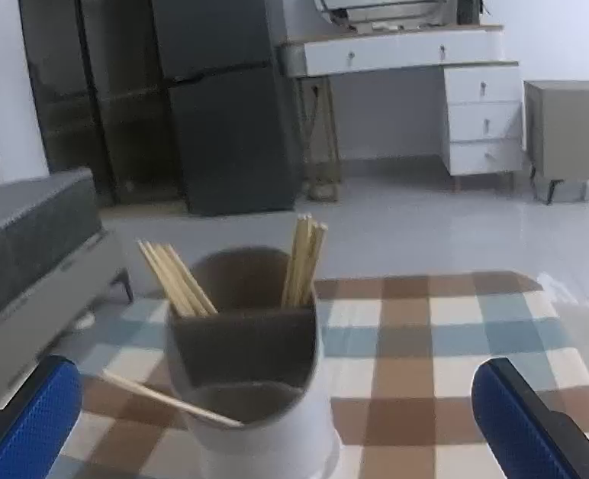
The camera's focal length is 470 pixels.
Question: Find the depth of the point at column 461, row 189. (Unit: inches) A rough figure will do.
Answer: ~81 inches

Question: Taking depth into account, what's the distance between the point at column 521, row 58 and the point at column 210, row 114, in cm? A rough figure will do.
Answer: ~159 centimeters

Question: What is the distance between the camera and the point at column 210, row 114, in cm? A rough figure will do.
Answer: ~194 centimeters

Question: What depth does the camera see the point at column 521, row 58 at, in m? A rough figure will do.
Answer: ~2.09 meters

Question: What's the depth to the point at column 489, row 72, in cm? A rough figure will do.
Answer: ~177 centimeters

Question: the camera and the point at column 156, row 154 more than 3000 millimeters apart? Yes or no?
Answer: no

